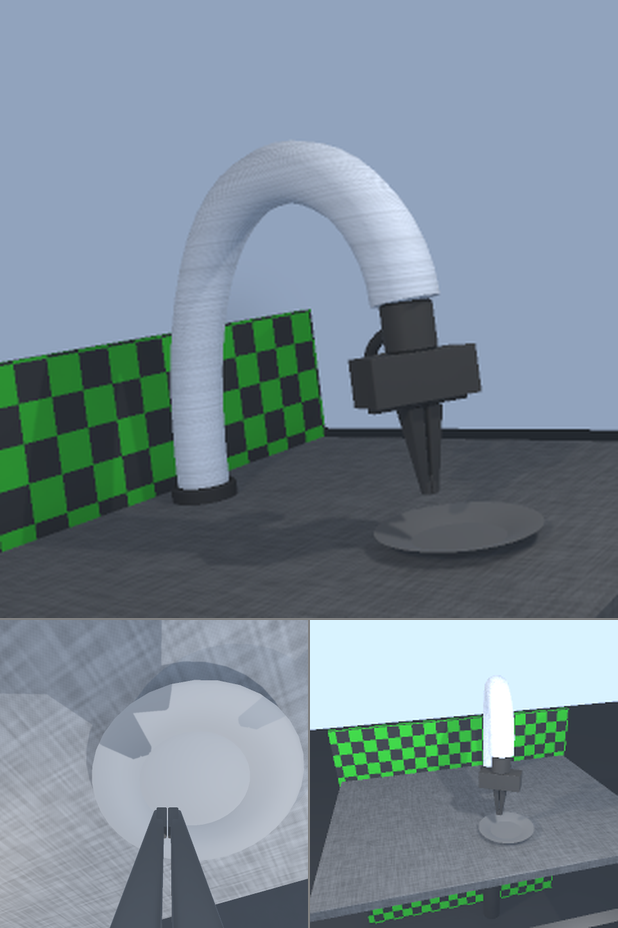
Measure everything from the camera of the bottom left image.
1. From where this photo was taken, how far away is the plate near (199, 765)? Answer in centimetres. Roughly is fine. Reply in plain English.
About 17 centimetres from the camera.
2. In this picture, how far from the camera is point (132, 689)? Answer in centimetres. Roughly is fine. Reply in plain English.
Depth: 15 centimetres.
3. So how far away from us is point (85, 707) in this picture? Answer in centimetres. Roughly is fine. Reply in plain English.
Around 16 centimetres.
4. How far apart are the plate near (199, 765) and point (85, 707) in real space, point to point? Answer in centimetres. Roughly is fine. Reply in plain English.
Roughly 10 centimetres.
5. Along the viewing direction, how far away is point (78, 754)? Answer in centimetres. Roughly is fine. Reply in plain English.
Roughly 18 centimetres from the viewpoint.
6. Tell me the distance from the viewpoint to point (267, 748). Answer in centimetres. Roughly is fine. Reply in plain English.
It's roughly 15 centimetres from the lens.
